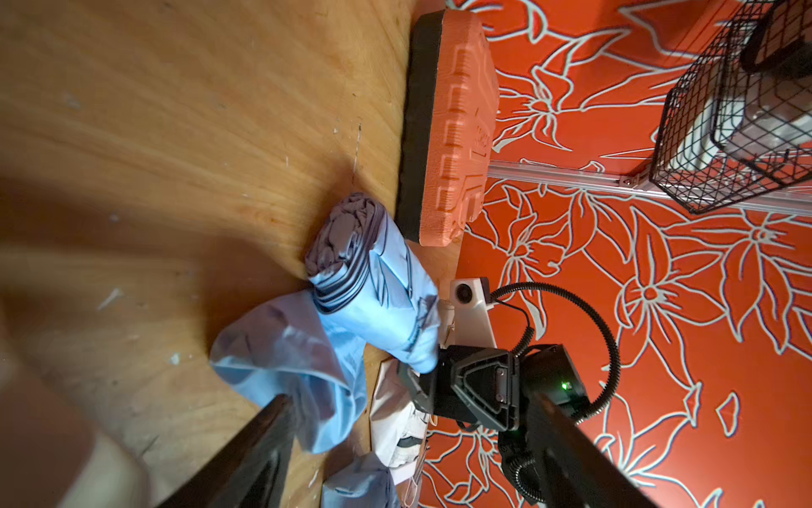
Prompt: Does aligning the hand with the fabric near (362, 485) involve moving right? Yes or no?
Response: no

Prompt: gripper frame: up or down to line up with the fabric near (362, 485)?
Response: down

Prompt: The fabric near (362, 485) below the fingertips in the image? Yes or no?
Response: yes

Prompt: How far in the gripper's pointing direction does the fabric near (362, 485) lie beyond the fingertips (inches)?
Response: 2.4 inches

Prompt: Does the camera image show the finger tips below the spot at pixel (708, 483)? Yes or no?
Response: no

